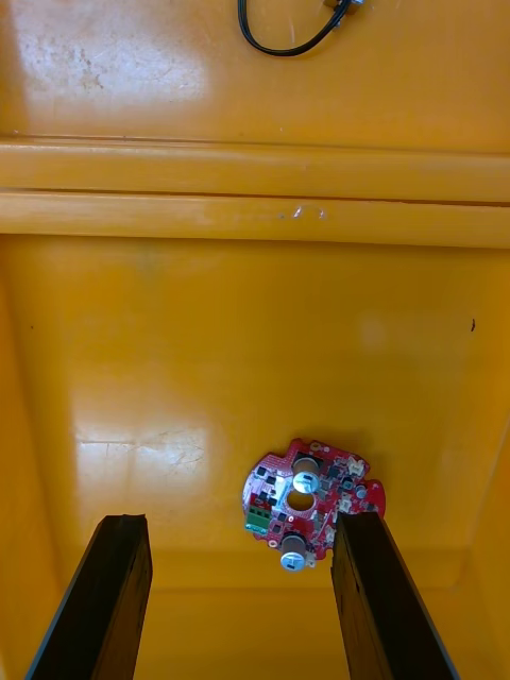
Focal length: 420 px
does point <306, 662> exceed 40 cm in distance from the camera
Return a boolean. false
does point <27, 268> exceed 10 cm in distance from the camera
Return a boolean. true
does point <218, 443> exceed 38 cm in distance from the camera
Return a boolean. false
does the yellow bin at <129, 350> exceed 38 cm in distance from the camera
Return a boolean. false
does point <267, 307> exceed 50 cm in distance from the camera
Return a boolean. false
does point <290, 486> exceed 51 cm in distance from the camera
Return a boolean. false
